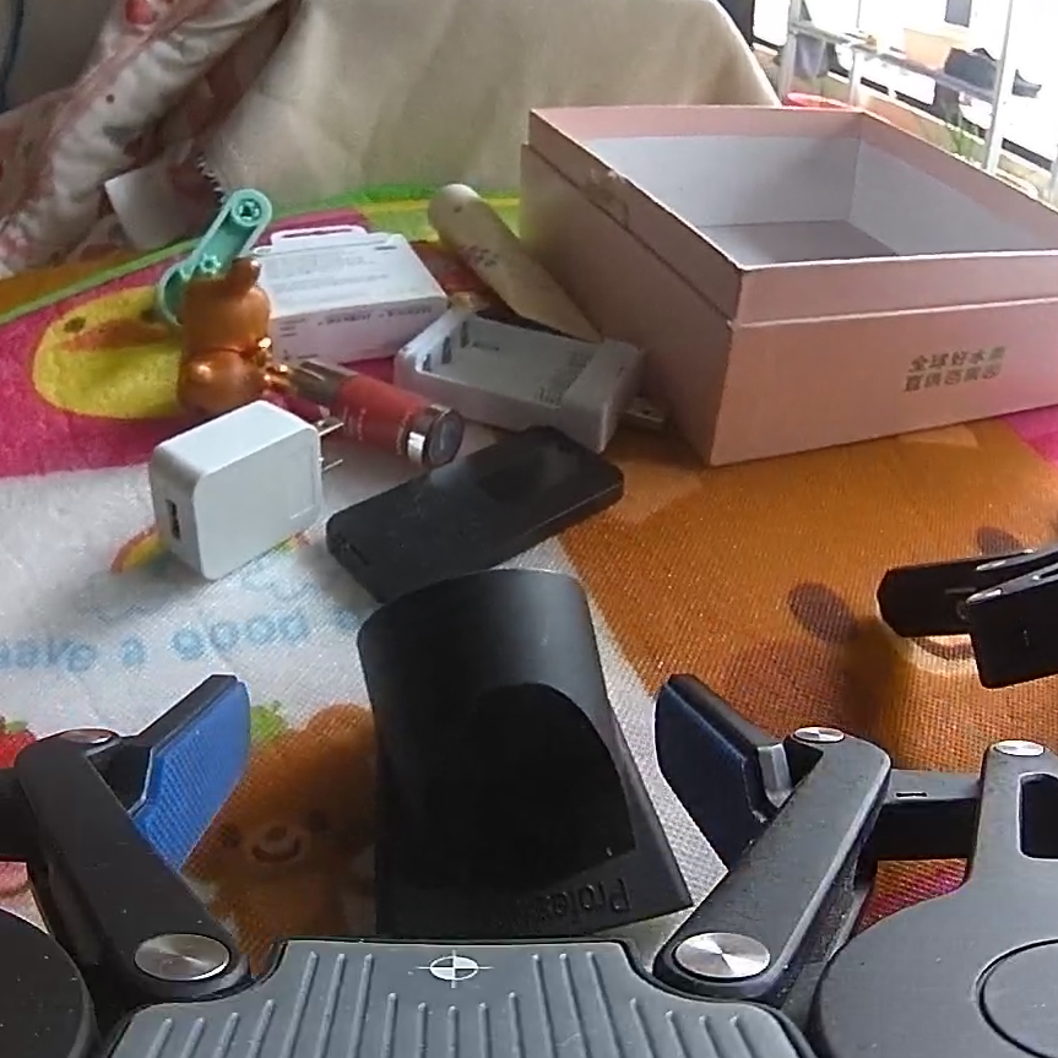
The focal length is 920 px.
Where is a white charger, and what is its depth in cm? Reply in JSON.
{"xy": [233, 486], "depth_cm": 22.8}
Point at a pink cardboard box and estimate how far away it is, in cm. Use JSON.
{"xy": [812, 276], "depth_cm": 25.0}
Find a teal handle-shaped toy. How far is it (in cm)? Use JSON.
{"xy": [239, 221], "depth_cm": 36.2}
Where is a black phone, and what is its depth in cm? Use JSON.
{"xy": [471, 514], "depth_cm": 25.4}
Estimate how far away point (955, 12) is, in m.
2.12
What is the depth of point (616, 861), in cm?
13.8
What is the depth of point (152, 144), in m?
0.52
